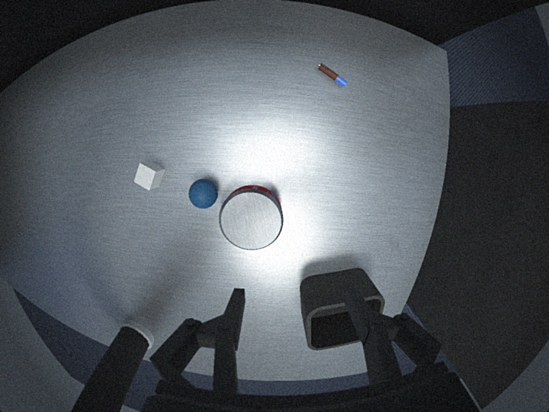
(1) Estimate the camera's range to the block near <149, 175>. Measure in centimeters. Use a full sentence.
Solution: Measured from the camera, the block near <149, 175> is 25.3 cm away.
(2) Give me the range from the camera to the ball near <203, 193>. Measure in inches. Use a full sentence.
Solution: The camera is separated from the ball near <203, 193> by 10.0 in.
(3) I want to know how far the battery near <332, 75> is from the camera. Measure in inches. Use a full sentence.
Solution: From the viewpoint of this photo, the battery near <332, 75> is 9.5 in away.
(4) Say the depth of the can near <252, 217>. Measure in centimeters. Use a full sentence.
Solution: The estimated depth of the can near <252, 217> from the camera is 26.6 cm.
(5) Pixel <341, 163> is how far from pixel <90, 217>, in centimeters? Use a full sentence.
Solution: Pixel <90, 217> and pixel <341, 163> sit about 44.9 cm from each other.
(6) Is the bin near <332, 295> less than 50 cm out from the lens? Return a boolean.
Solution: true
